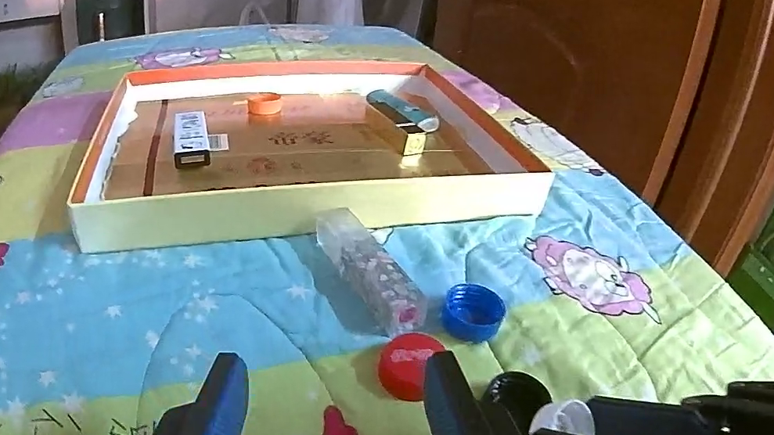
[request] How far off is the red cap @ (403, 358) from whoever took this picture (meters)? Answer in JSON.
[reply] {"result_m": 0.193}
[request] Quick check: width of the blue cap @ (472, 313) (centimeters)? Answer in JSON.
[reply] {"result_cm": 3.0}
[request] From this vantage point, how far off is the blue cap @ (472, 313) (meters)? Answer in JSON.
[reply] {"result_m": 0.230}
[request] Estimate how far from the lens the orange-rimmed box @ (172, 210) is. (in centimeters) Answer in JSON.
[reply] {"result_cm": 24.2}
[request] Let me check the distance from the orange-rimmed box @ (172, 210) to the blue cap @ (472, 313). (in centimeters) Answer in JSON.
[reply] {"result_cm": 16.2}
